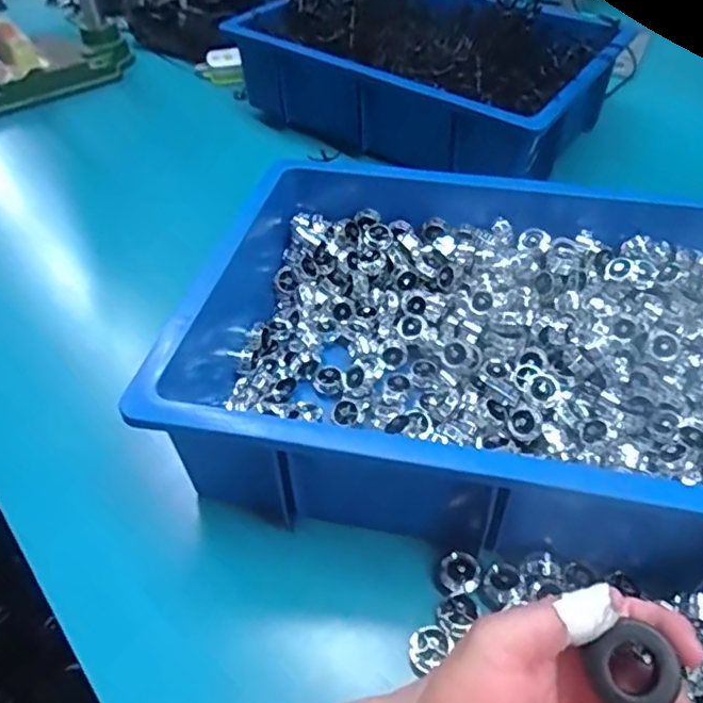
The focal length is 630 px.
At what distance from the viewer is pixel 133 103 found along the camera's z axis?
1.068m

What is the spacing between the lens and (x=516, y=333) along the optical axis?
495mm

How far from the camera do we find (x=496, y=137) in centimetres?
69.4

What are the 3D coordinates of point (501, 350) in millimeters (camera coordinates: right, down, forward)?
(118, -1, 492)

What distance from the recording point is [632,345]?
1.680 ft

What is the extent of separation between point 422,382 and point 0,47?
872 mm

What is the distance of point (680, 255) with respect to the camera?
0.536 m

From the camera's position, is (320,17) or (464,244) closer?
(464,244)

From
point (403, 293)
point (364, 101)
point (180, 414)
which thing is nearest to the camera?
point (180, 414)

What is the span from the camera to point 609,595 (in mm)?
272

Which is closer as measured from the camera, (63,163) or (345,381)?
(345,381)

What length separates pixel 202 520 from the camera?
0.463m

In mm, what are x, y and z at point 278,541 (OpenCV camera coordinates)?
(-53, 138, 466)

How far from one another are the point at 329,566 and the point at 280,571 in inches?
1.55

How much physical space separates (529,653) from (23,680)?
53.2cm

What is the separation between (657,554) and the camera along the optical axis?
1.281 feet

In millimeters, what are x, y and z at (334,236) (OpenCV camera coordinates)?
(-15, -105, 574)

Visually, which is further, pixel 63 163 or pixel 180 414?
pixel 63 163

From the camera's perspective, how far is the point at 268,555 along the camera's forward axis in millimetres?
473

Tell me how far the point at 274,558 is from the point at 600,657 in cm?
26.1

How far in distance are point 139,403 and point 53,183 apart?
2.886 ft

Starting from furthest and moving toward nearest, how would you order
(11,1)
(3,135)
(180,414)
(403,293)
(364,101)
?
(11,1) > (3,135) > (364,101) > (403,293) > (180,414)

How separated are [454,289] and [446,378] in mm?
98
